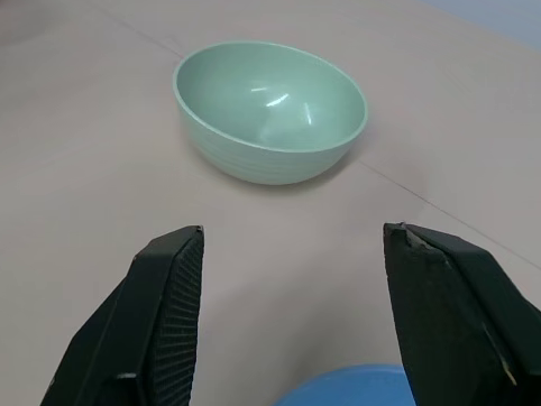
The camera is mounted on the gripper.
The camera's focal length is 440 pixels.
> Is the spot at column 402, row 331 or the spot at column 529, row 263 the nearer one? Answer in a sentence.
Comparing how far the spot at column 402, row 331 and the spot at column 529, row 263 are from the camera, the nearer is the spot at column 402, row 331.
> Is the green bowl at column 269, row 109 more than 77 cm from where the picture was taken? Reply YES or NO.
NO
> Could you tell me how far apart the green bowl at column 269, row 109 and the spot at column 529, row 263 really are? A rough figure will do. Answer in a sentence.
A straight line from the green bowl at column 269, row 109 to the spot at column 529, row 263 would be 21 cm long.
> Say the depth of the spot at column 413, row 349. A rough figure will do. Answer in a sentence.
The distance between the lens and the spot at column 413, row 349 is 8 cm.
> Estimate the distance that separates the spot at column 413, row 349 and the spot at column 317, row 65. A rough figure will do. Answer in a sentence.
The real-world distance between the spot at column 413, row 349 and the spot at column 317, row 65 is approximately 29 cm.
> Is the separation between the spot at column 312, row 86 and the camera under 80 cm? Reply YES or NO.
YES
